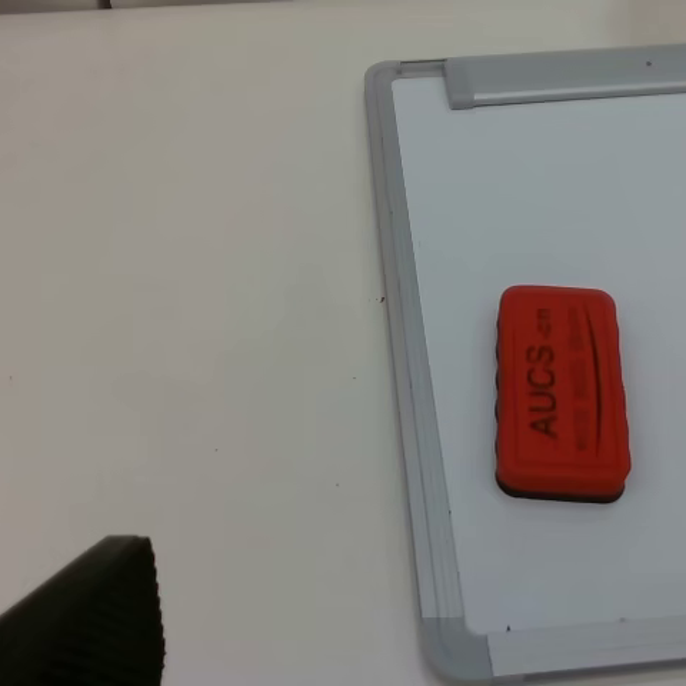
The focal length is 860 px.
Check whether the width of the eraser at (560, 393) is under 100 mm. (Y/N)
Y
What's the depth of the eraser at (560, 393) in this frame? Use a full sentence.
The estimated depth of the eraser at (560, 393) from the camera is 32.0 cm.
